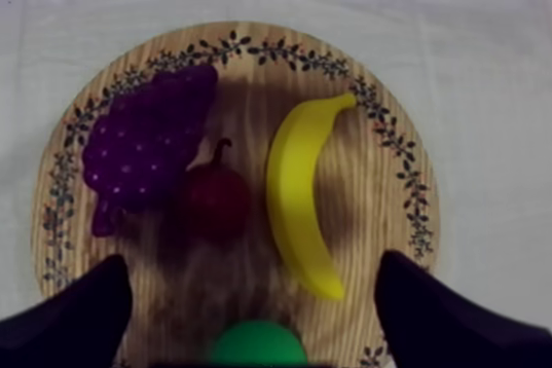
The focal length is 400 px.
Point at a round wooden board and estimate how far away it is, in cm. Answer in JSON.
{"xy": [414, 175], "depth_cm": 29.6}
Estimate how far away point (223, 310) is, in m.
0.28
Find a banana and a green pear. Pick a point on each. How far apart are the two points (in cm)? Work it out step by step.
Banana: pixel (300, 195), depth ≈ 25.3 cm
Green pear: pixel (257, 347), depth ≈ 22.9 cm
Gap in the image plane ≈ 9.6 cm
Depth gap = 25.3 − 22.9 = 2.4 cm
Total distance = √(gap in the image plane² + depth gap²) = √(9.6² + 2.4²) = 9.9 cm
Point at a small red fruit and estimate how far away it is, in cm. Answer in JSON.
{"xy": [215, 200], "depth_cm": 23.6}
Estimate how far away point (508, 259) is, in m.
0.33
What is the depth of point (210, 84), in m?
0.26
